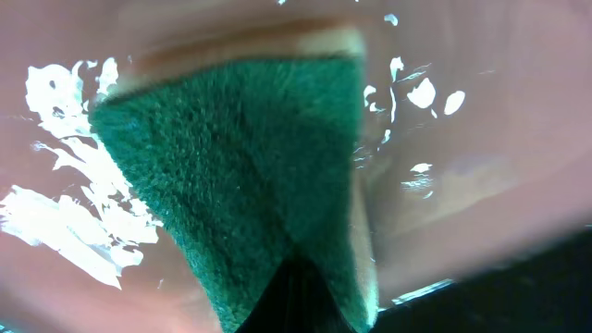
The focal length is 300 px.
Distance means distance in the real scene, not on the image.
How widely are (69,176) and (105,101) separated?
0.093ft

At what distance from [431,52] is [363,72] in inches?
0.76

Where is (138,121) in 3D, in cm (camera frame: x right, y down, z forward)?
(-4.4, -1.3, 8.3)

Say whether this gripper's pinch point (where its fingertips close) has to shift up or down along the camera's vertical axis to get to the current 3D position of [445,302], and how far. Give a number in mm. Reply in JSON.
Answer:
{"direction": "down", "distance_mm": 20}

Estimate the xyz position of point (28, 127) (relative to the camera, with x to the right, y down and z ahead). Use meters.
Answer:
(-0.075, -0.011, 0.083)

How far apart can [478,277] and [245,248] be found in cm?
9.3

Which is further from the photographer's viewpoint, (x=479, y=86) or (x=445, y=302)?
(x=445, y=302)

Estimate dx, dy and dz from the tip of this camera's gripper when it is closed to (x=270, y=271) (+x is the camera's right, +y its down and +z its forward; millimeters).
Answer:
(-8, 1, 6)

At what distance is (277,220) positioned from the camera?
9.5cm

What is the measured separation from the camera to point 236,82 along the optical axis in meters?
0.080

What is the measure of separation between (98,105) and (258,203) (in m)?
0.052

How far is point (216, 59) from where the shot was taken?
7.8 cm

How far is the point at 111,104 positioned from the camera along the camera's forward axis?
0.265 ft

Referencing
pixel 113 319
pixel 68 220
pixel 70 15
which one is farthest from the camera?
pixel 113 319

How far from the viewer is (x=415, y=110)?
0.089 m

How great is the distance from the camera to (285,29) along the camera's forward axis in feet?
0.248

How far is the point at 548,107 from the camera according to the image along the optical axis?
0.092 meters

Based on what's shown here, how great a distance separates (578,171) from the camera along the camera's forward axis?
103 millimetres

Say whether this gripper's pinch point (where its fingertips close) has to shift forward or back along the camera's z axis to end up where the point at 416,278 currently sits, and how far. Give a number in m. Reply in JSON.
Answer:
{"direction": "forward", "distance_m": 0.024}

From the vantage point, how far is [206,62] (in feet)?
0.256

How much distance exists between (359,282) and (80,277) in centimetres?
10.2

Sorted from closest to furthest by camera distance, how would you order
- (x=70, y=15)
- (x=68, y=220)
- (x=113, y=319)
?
(x=70, y=15), (x=68, y=220), (x=113, y=319)

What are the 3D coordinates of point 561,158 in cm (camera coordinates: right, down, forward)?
(8.9, -0.3, 10.0)

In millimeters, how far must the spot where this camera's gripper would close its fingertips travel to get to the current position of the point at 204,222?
33

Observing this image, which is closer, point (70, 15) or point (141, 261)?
point (70, 15)

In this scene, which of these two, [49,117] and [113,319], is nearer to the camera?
[49,117]

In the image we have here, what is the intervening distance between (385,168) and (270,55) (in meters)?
0.050
